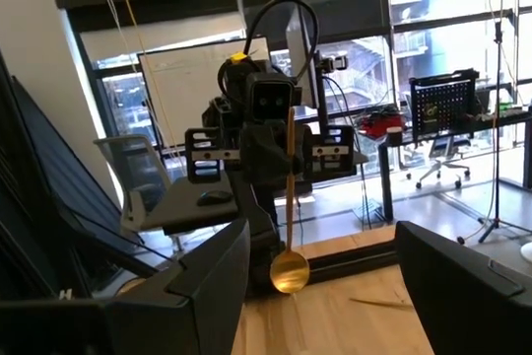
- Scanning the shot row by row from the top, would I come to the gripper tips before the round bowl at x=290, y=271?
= yes
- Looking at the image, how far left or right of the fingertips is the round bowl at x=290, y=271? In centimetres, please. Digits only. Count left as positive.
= 2.1
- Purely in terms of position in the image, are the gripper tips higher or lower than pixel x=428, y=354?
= higher
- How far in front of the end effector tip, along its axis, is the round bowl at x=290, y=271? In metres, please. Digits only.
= 0.161
